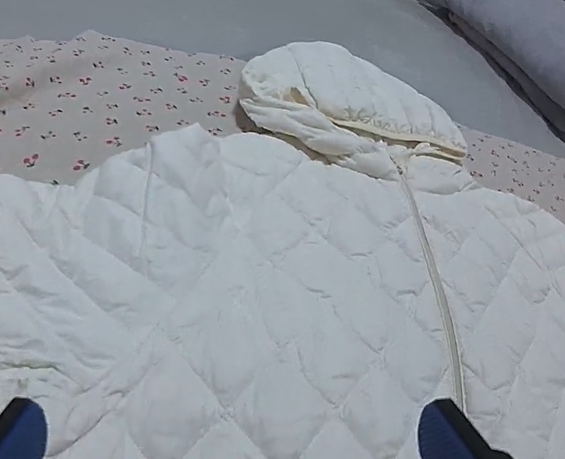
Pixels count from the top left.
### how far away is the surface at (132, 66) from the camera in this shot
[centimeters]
48.3 cm.

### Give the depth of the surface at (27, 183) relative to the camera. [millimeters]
287 mm.

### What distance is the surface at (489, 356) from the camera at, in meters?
0.271 m.

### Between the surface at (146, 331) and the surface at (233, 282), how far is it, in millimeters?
65 mm.

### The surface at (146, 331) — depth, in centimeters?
23.0 cm.

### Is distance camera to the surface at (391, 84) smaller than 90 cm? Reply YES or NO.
YES.

